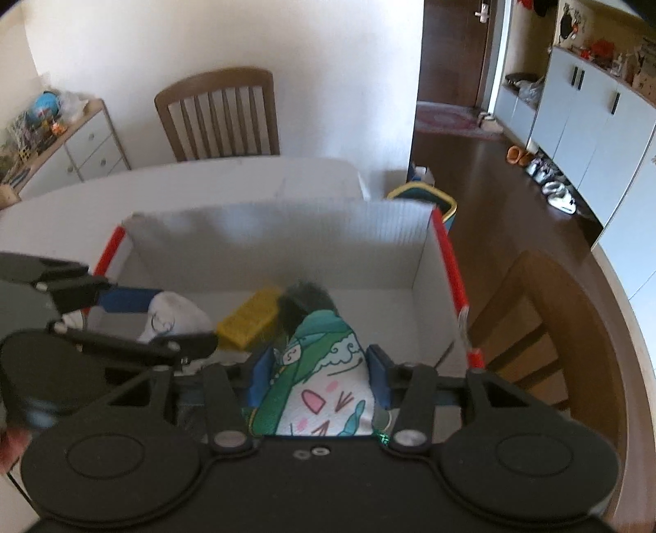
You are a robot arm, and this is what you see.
**Quick sanity check: the spot at pixel (526,445) more than 0.93 in out from the camera? True or false?**
true

**Straight-line distance, the spot at pixel (352,139) to the spot at pixel (447,286)? A rough figure will do. Reply in plain English.**
The distance from the spot at pixel (352,139) to the spot at pixel (447,286) is 44 in.

**Between the spot at pixel (410,209) and the spot at pixel (413,418), which is nearer the lens? Reply in plain English.**
When the spot at pixel (413,418) and the spot at pixel (410,209) are compared by distance to the camera, the closer is the spot at pixel (413,418).

**i need the depth for the spot at pixel (447,286)
A rough figure will do. Reply in plain English.**
Seen from the camera, the spot at pixel (447,286) lies at a depth of 8 in.

